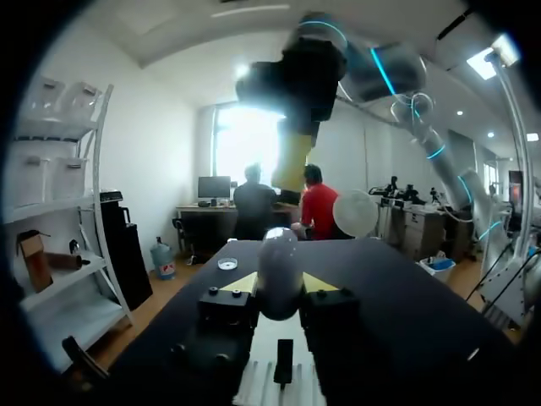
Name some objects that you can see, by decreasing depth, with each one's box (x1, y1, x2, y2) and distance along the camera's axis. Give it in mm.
- black computer monitor: [198, 176, 231, 199]; 2633 mm
- blue water jug: [150, 237, 176, 280]; 1554 mm
- small white round dish: [218, 258, 238, 271]; 522 mm

